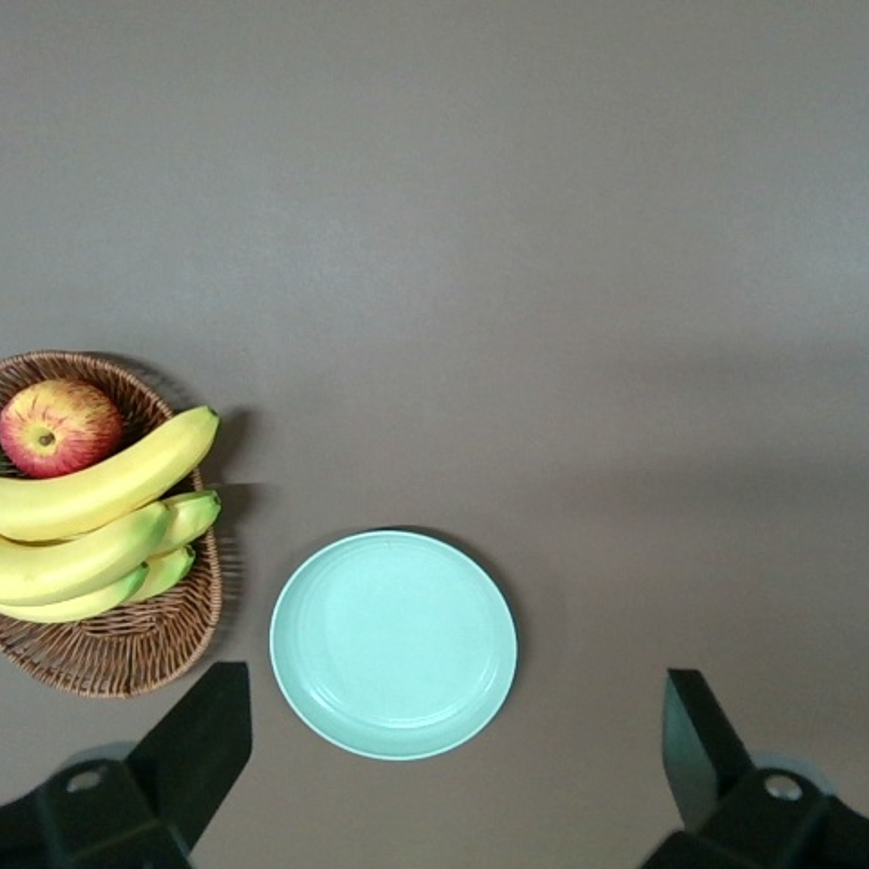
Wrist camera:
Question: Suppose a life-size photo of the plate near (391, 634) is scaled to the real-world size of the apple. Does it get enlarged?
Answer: no

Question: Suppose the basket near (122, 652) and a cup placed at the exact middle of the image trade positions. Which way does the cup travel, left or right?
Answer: left

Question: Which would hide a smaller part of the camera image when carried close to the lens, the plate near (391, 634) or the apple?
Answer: the apple

